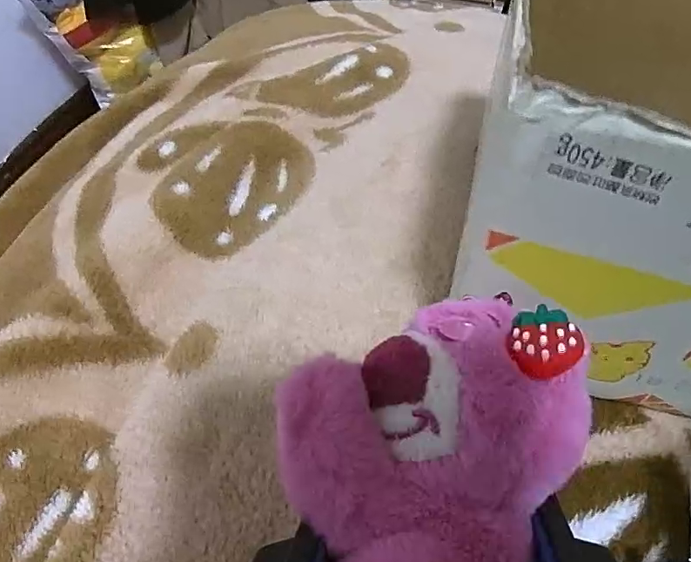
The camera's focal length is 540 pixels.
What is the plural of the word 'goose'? Geese
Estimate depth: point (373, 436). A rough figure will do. It's about 4 inches away.
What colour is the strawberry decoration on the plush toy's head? It is red with white dots and a green top.
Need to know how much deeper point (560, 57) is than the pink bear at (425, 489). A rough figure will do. Around 5 inches, I think.
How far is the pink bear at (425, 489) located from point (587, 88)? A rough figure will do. Best guess: 8 inches.
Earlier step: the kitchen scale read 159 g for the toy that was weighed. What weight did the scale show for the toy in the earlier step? 159 g
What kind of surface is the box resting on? A soft, patterned blanket
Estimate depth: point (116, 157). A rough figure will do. Point (116, 157) sits about 12 inches away.
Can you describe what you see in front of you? A pink plush bear with a strawberry decoration is close to me, at the bottom of the view. Behind it on the right stands an open, pale box with Chinese printing, and a tan and brown patterned fleecy blanket covers most of the scene. A colourful plastic package is partly visible at the top left.
